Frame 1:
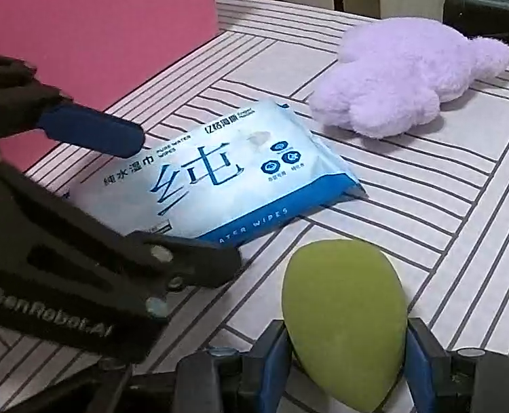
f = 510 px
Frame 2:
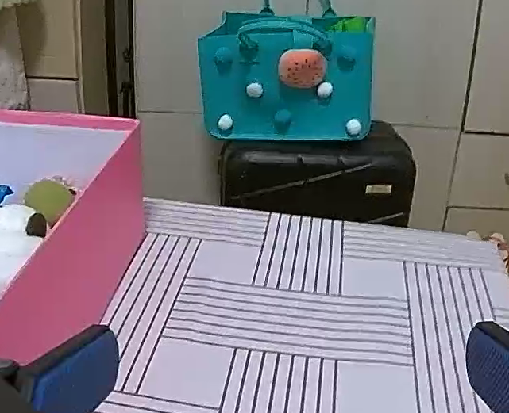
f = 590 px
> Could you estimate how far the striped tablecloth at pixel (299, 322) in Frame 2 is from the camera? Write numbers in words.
forty-two centimetres
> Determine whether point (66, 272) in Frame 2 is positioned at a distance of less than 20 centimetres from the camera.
no
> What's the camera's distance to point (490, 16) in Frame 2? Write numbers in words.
one hundred seven centimetres
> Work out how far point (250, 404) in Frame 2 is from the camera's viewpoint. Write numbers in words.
thirty-five centimetres
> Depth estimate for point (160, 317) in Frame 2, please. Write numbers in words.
forty-two centimetres
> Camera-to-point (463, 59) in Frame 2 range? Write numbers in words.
one hundred twelve centimetres
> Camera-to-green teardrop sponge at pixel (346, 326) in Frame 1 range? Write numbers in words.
thirteen centimetres
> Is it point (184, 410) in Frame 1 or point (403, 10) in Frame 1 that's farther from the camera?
point (403, 10) in Frame 1
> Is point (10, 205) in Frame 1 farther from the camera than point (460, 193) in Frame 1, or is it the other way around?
point (460, 193) in Frame 1
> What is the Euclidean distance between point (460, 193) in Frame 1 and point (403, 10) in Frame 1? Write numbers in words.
ninety-one centimetres
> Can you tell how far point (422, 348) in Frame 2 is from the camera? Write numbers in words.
forty centimetres
